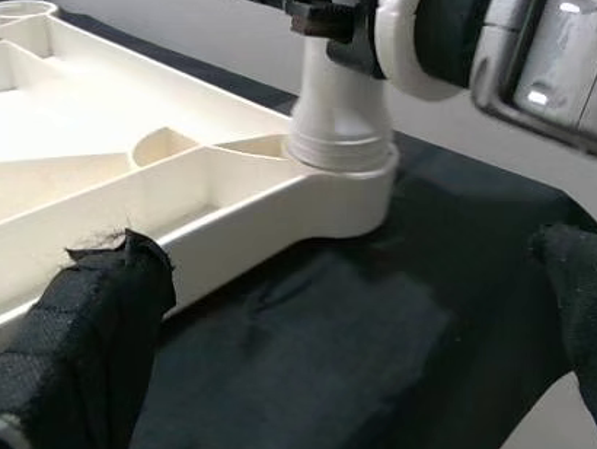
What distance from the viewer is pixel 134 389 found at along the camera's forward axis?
8.8cm

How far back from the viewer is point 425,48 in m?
0.18

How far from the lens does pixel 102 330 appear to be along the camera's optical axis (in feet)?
0.25

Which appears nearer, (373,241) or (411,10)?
(411,10)

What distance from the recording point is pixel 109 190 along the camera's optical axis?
26.3 centimetres

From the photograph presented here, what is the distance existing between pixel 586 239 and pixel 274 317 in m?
0.19

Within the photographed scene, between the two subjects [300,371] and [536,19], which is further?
[300,371]

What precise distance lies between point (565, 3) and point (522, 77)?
0.02m

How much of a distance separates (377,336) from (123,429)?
0.19 m

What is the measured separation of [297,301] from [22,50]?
1.017 feet

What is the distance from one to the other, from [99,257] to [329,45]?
0.566 feet

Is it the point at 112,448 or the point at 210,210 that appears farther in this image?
the point at 210,210

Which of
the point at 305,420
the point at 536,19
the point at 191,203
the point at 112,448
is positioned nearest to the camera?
the point at 112,448

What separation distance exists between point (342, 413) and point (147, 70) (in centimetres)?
27.1

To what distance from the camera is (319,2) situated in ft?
0.69

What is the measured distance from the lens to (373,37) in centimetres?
19.4

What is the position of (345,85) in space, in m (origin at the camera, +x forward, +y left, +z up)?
(0.272, -0.022, 0.065)

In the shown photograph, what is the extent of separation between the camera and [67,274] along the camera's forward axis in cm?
8.3

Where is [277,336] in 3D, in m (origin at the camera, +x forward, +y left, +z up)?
(0.257, 0.009, -0.048)

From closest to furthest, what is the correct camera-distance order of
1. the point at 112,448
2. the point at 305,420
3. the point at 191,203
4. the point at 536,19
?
the point at 112,448 < the point at 536,19 < the point at 305,420 < the point at 191,203

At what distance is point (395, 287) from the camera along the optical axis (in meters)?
0.29

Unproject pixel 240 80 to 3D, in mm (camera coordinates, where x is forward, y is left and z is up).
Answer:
(546, 54, 134)

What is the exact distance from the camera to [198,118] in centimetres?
37.4
